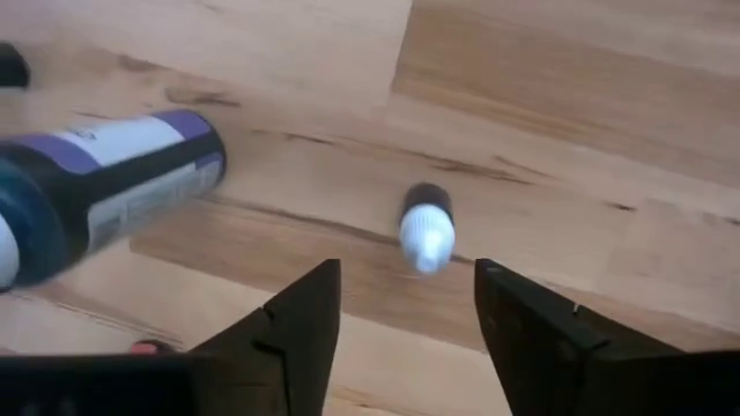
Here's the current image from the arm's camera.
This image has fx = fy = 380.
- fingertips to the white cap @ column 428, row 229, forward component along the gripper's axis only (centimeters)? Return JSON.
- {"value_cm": 1.2}
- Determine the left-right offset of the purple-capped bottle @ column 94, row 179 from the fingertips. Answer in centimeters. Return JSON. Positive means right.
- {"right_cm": -8.1}
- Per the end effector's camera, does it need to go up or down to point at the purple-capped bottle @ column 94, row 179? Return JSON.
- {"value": "up"}
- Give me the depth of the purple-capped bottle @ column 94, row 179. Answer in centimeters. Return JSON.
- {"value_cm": 9.2}
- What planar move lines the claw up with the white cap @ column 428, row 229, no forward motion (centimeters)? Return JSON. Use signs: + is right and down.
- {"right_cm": 0.6, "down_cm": -0.8}
